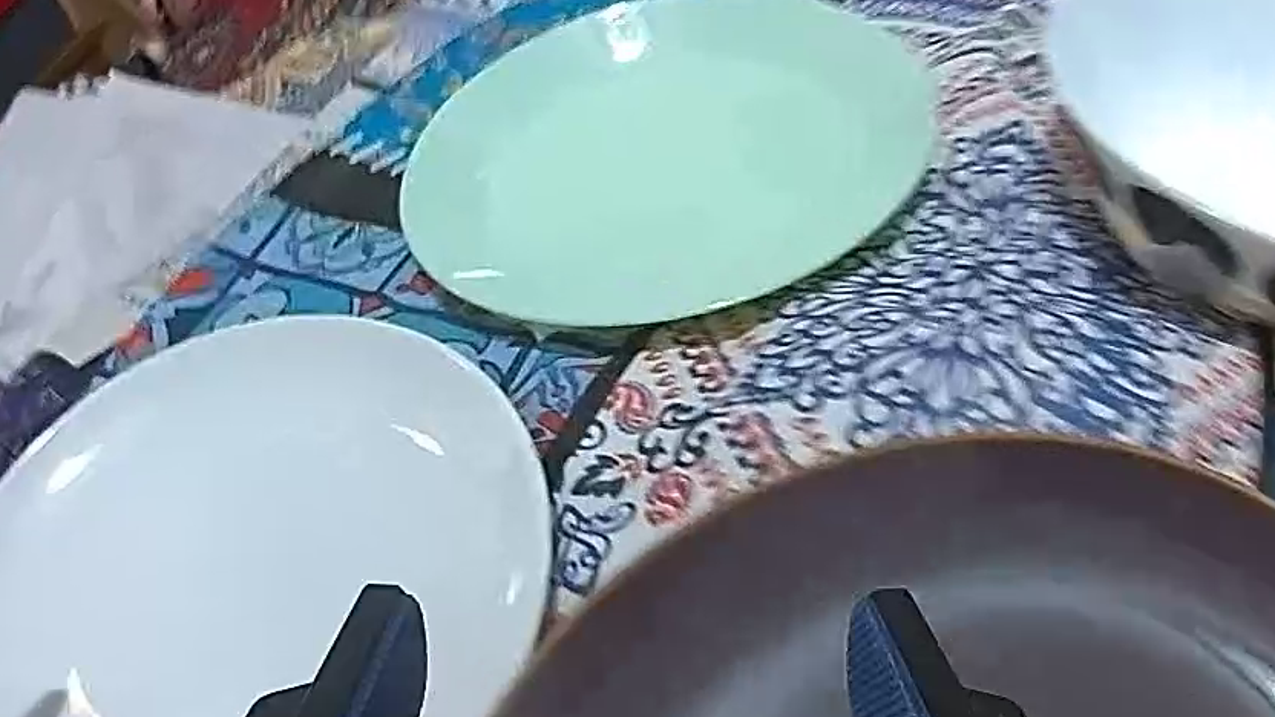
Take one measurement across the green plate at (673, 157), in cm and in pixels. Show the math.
Real span: about 17.7 cm
Edge pixels: (399, 211), (937, 104)
Apparent span = sqrt((937 - 399)^2 + (211 - 104)^2) = 549 px
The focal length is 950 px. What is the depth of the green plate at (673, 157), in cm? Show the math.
Distance from the camera = focal length * real span / apparent span = 950 * 17.7 / 549 = 30.6 cm
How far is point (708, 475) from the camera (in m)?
0.21
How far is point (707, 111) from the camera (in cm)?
31.8
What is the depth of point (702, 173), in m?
0.29
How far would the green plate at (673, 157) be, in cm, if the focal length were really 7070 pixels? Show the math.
Distance from the camera = focal length * real span / apparent span = 7070 * 17.7 / 549 = 227.9 cm
